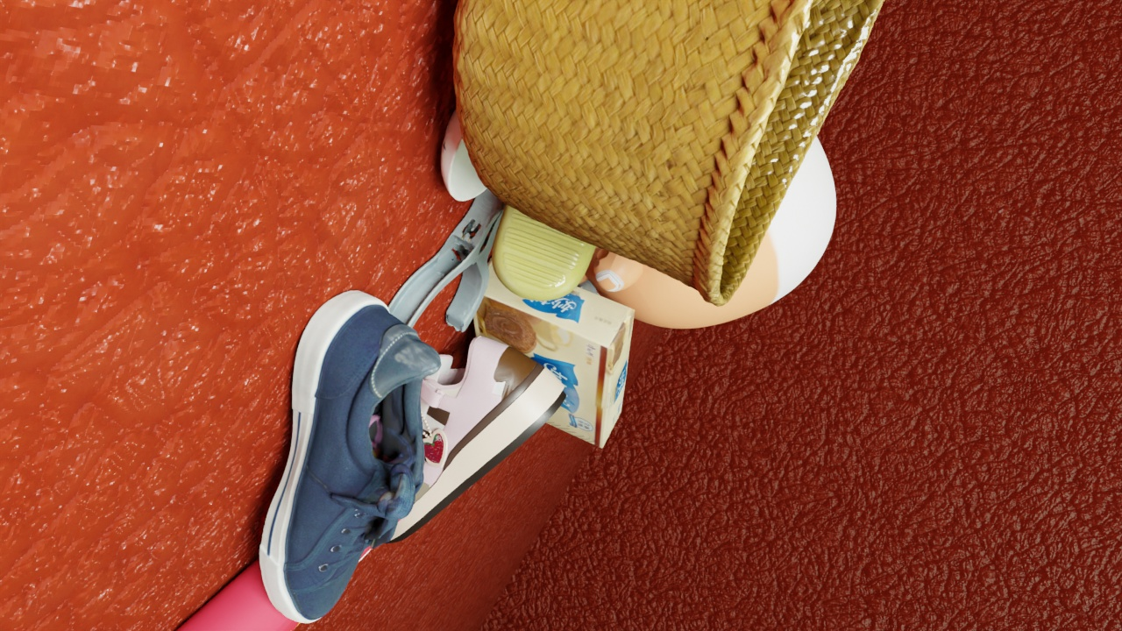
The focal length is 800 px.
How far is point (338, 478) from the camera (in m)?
0.538
